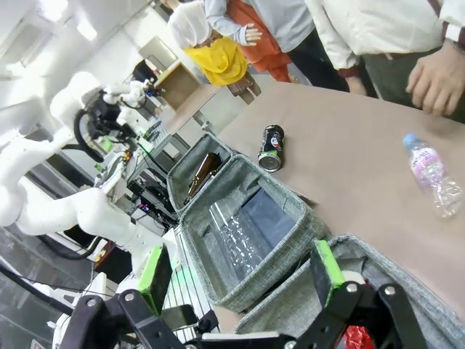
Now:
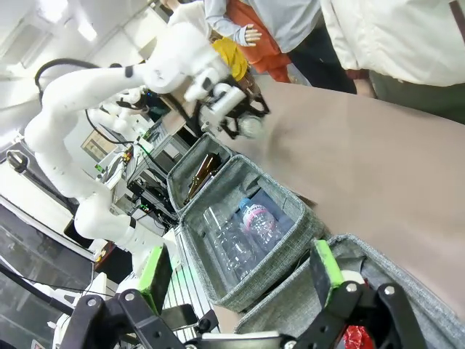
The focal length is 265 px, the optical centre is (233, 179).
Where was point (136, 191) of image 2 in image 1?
[136, 191]
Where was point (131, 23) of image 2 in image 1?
[131, 22]
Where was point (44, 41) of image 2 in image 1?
[44, 41]
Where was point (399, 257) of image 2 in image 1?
[400, 258]
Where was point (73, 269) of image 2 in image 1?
[72, 269]
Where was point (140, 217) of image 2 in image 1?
[140, 216]
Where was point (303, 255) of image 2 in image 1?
[303, 256]
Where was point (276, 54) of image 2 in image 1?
[276, 53]
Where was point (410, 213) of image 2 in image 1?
[411, 213]
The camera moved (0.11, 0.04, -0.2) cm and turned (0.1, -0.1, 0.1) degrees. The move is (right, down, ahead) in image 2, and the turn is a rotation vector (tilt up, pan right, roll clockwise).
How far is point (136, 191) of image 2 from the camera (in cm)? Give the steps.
Same point in image 1: (136, 191)
Lens distortion: small
With the camera's turn undone = (136, 191) rotated by (-0.1, 0.1, -0.1) degrees = (137, 192)
Disparity in x = 137 - 136 = 1 px, too small to triangulate
Estimated depth ≈ 231.9 cm
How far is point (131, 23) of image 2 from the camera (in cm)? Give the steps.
Same point in image 1: (131, 22)
Lens distortion: too large to triangulate
Estimated depth ≈ 415.1 cm
